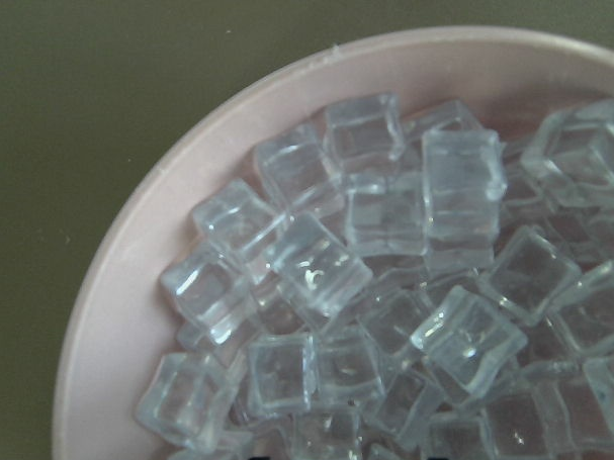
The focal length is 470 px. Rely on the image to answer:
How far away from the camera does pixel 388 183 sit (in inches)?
5.51

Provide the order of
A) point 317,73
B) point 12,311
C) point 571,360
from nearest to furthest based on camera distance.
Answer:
point 317,73 → point 571,360 → point 12,311

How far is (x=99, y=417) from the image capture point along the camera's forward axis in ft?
0.416

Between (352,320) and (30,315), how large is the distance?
6.22 inches

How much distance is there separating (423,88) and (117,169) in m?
0.150

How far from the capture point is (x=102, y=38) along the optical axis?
22.4 cm

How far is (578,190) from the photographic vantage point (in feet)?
0.438

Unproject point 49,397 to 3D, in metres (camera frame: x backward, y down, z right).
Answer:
(-0.216, 0.077, -0.119)

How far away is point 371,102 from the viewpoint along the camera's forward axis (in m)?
0.137

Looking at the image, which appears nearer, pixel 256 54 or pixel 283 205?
pixel 283 205

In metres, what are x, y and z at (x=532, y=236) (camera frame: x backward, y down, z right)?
(-0.143, 0.002, 0.069)

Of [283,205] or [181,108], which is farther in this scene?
[181,108]

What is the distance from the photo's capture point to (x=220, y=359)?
0.502ft

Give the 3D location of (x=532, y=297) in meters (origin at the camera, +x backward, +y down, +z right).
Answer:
(-0.143, 0.021, 0.069)

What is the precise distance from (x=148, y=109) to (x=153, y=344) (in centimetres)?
12.1

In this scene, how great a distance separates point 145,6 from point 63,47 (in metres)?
0.044

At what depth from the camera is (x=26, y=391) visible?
216mm

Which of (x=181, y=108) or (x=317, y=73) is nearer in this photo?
(x=317, y=73)

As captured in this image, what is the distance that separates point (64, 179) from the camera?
0.221m

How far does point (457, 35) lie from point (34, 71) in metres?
0.204

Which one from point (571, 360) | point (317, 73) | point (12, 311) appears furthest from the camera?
point (12, 311)

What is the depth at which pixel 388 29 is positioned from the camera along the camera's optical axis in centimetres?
21.6
